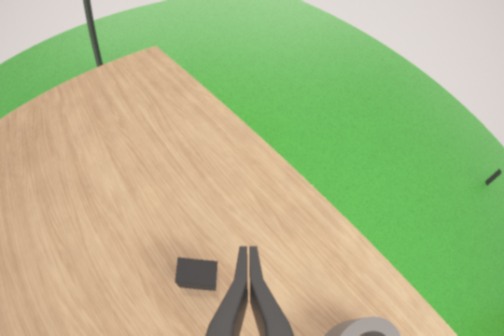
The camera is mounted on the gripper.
How far in front of the tool tip does the block sit along the gripper's axis, ignoring sideways offset? Answer in a sentence.
=> Counting only the direction the gripper points, the block is ahead of the jaw tips by 10.7 cm.
What is the two-direction offset between the gripper axis and the block? Answer in a sentence.
=> To aim the arm at the block, jog it 6.0 cm to the left and 11.6 cm down.
